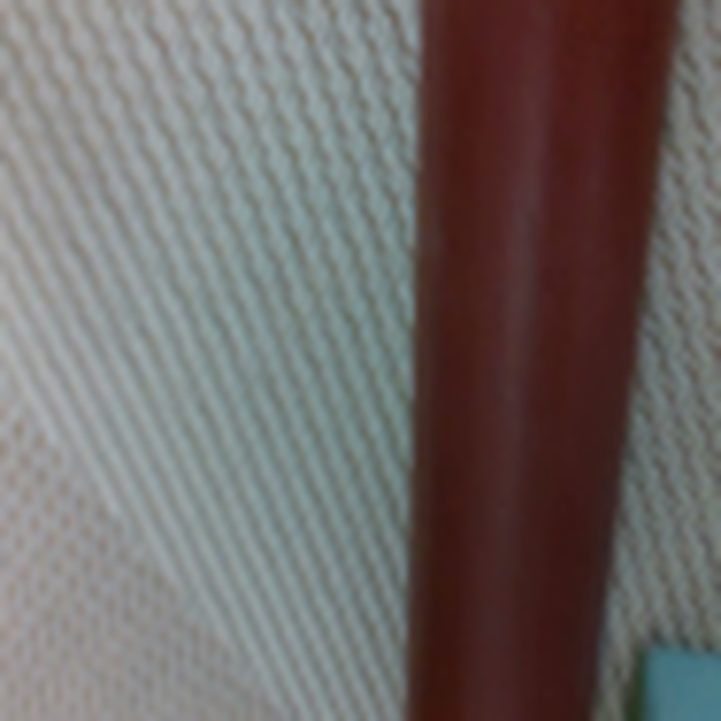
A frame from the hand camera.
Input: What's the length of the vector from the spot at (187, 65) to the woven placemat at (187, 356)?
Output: About 24 millimetres, straight-line.
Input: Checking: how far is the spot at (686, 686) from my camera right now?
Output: It's about 116 millimetres away.
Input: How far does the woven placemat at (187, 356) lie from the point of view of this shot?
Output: Roughly 104 millimetres.
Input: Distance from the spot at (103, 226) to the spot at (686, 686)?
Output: Around 80 millimetres, point to point.
